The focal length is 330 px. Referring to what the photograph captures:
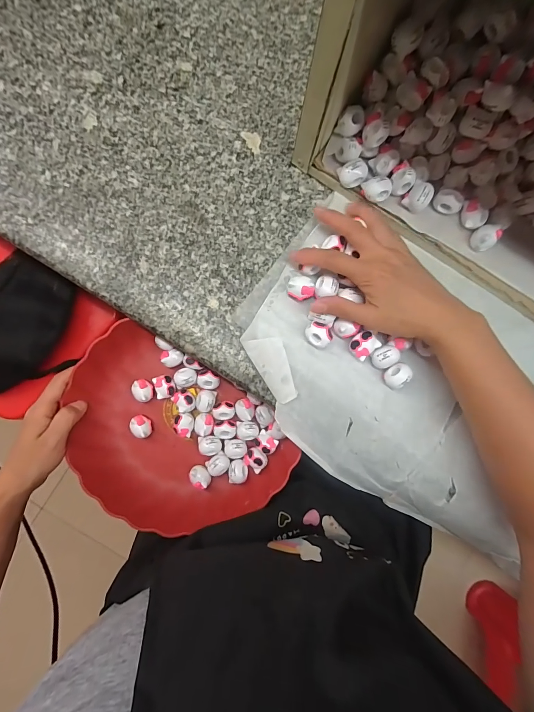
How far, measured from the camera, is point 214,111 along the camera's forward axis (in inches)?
13.19

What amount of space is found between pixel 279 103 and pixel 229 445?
0.372 metres

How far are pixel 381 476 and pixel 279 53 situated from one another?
1.464ft

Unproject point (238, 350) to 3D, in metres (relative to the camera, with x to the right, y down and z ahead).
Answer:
(-0.027, -0.006, 0.314)

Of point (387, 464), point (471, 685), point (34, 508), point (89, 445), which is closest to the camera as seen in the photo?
point (471, 685)

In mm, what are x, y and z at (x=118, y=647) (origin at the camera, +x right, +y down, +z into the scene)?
(-85, 168, 188)

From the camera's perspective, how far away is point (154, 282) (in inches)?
12.44

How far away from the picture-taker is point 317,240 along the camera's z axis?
314mm

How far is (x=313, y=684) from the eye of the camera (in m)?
0.172

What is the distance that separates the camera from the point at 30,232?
0.316 m

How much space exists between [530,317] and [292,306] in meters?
0.235

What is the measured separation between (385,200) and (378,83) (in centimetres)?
9.2

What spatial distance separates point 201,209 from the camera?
1.065 ft

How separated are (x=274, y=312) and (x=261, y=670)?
0.256 meters

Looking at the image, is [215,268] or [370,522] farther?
[370,522]

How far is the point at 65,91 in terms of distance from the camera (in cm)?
32.9

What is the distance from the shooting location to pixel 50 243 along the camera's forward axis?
0.315 meters

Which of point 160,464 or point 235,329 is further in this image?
point 160,464

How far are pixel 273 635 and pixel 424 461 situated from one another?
0.201 meters

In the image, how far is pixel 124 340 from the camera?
1.191 feet

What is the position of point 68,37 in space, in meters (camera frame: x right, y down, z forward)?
(-0.203, -0.326, 0.334)

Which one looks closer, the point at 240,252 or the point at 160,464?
the point at 240,252

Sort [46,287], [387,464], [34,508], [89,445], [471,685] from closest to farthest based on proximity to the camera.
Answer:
[471,685]
[387,464]
[89,445]
[46,287]
[34,508]
